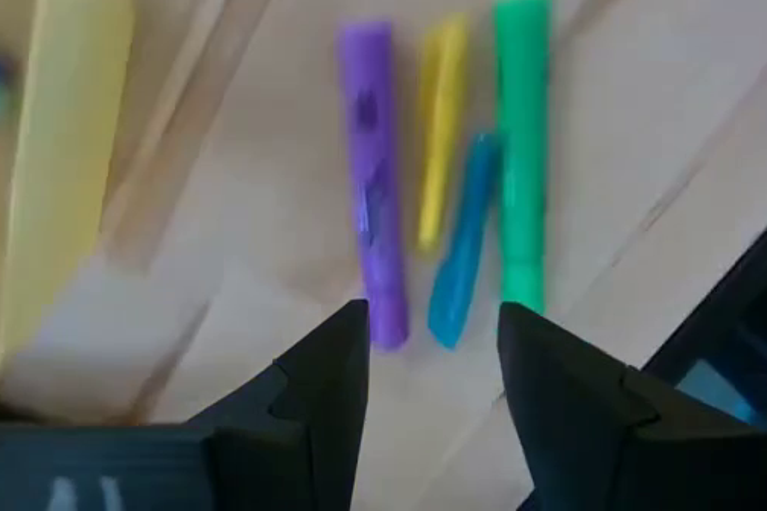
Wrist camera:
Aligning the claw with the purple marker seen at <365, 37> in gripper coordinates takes 20 mm left and 63 mm up.
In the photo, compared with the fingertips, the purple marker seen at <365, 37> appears higher.
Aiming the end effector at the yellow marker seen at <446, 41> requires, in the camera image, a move up.
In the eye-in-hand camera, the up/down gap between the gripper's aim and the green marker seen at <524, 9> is 72 mm up.
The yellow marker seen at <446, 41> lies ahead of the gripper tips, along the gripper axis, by 83 mm.
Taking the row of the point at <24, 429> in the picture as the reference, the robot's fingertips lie above it.
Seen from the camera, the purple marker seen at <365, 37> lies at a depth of 157 mm.
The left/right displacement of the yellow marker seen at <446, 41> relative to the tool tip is 6 mm right.
